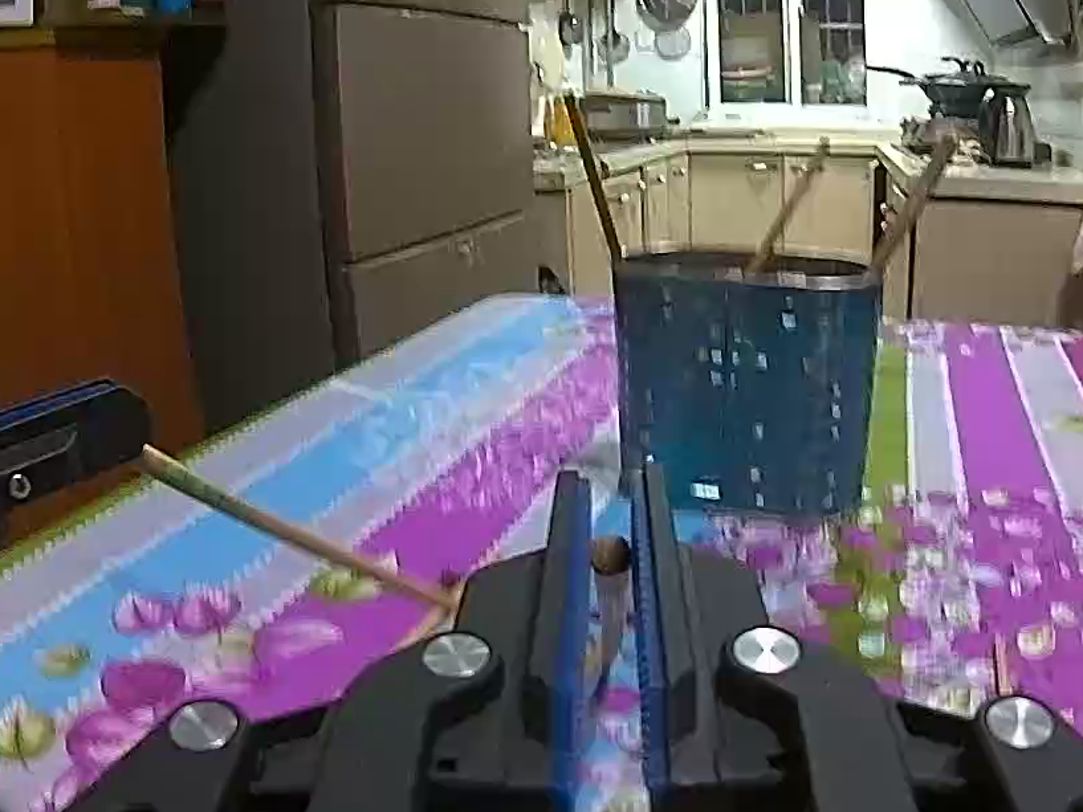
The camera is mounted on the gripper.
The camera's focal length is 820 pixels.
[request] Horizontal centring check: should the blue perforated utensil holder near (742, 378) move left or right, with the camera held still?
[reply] left
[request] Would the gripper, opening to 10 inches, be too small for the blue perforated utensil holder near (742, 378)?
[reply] No
